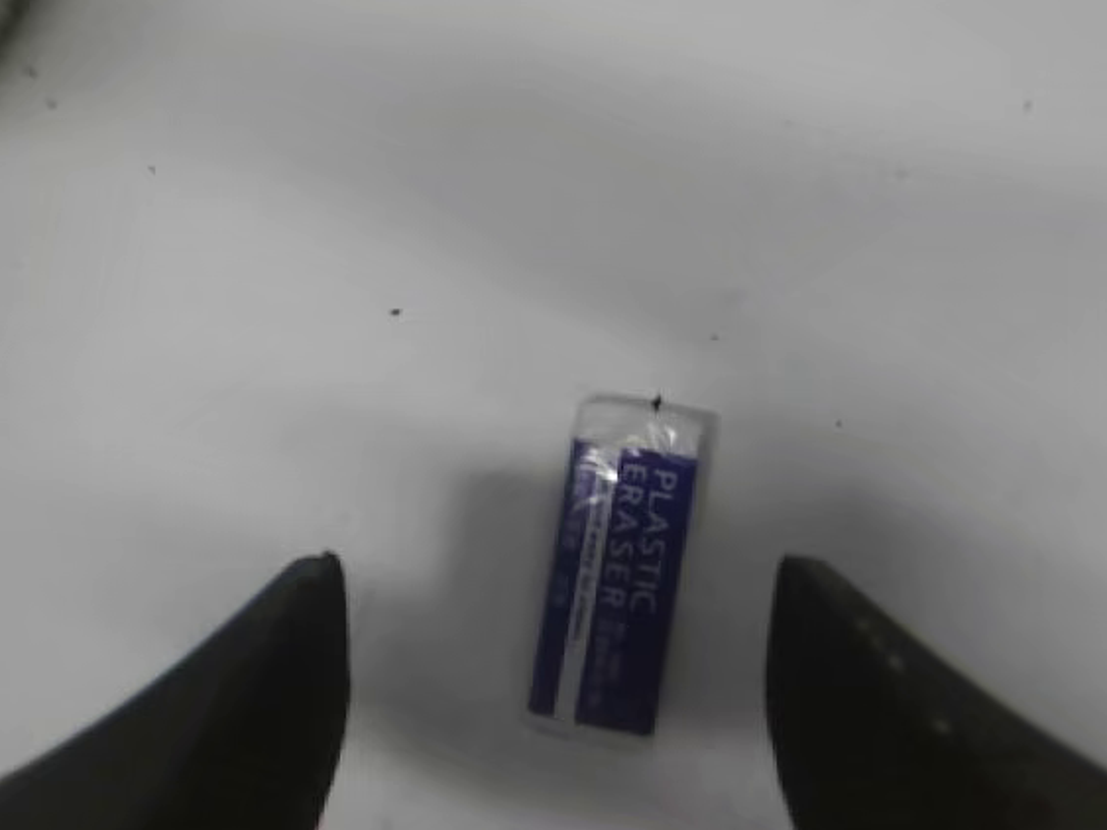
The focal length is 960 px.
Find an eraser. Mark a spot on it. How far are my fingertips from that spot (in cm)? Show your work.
Where the fingertips would meet: at (555, 653), depth ≈ 12.0 cm
Eraser: at (636, 447), depth ≈ 15.5 cm
Forward = object depth - fingertip depth = 15.5 - 12.0 = 3.5 cm
Right of the fingertips ≈ 1.4 cm
Down from the fingertips ≈ -2.2 cm
Distance = √(forward² + right² + down²) = √(3.5² + 1.4² + (-2.2)²) = 4.4 cm
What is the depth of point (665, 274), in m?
0.162
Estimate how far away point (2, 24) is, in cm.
16.8
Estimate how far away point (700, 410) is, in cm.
16.0
